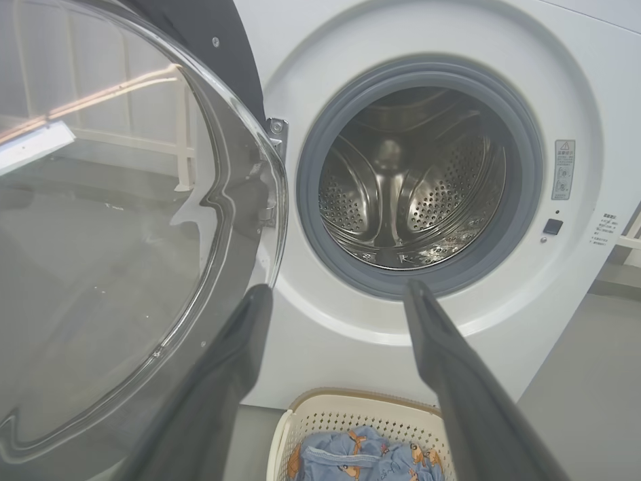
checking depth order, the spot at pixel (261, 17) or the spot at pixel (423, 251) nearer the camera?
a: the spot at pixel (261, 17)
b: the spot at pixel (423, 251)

a

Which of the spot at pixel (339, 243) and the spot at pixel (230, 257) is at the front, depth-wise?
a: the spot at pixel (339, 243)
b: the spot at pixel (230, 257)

b

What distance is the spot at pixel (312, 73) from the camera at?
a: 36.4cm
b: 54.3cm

a

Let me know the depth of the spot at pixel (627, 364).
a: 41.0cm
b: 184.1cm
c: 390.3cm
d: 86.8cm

d

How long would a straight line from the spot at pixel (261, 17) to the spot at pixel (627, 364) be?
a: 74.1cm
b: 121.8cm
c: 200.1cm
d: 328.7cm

b

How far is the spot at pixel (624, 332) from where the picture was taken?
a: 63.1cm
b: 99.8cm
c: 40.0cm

b

